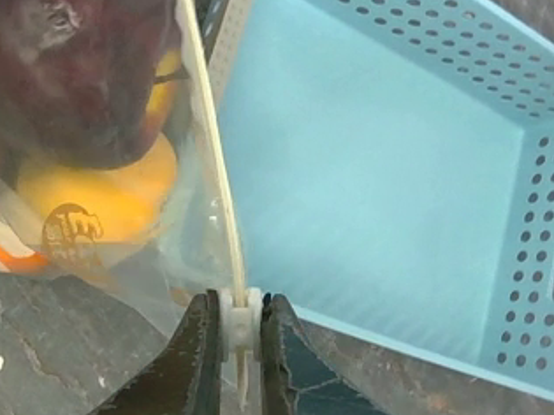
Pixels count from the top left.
Say which is nearer to the lens: the point at (x=354, y=377) or the point at (x=14, y=94). point at (x=14, y=94)
Say which is nearer to the lens: the point at (x=461, y=292) or the point at (x=280, y=185). point at (x=280, y=185)
In this photo, does the point at (x=451, y=60) lie less than 280 millimetres from the point the shot was taken from? (yes/no) No
